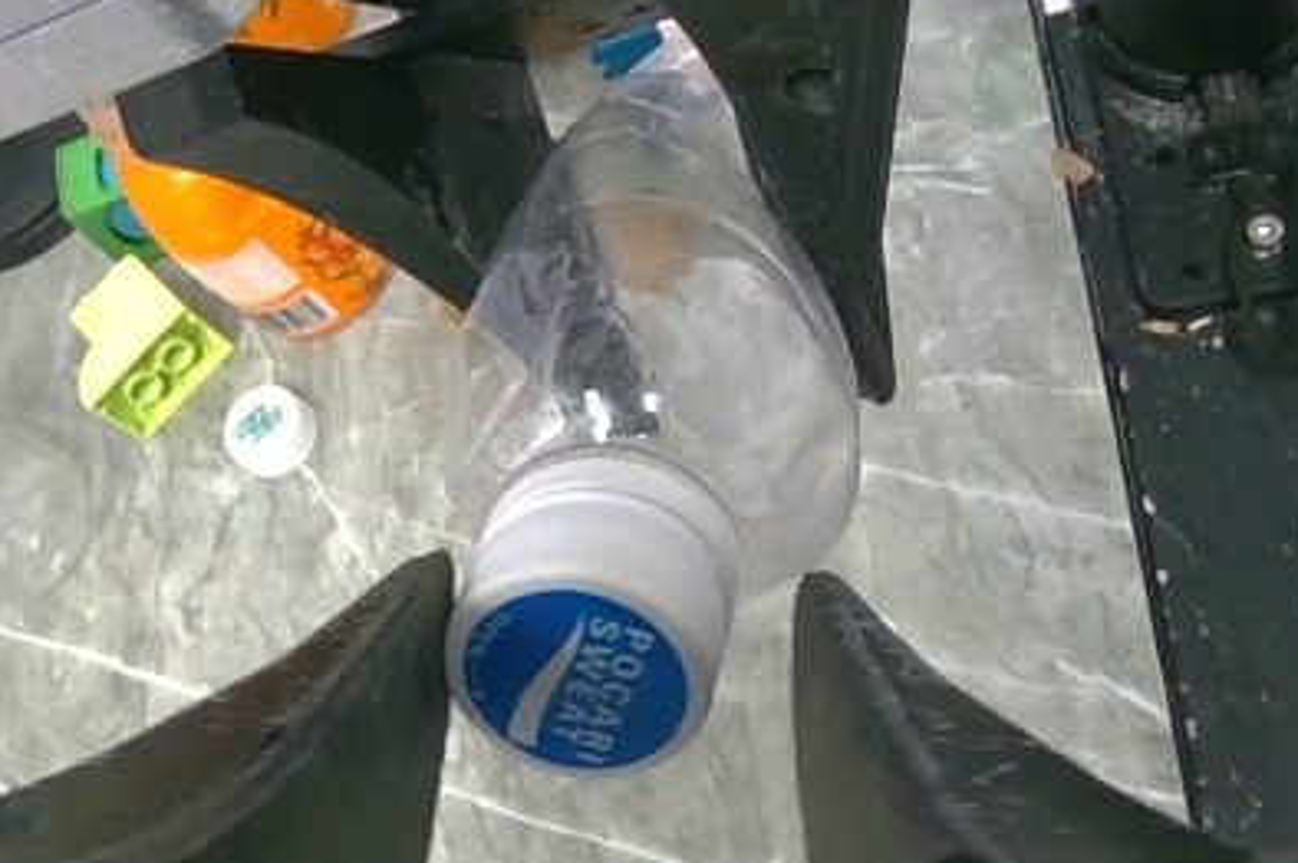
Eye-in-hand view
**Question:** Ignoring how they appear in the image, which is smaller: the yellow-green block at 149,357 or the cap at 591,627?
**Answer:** The cap.

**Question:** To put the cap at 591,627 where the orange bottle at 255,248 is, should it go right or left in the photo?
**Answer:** Left.

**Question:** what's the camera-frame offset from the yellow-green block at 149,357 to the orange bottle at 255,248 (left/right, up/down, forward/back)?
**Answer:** 5.1 centimeters right; 3.2 centimeters up; 4.1 centimeters back.

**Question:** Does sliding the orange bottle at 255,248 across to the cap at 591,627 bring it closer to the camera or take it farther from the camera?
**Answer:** Closer.

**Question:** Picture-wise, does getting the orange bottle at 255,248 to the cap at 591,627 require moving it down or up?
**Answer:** Down.

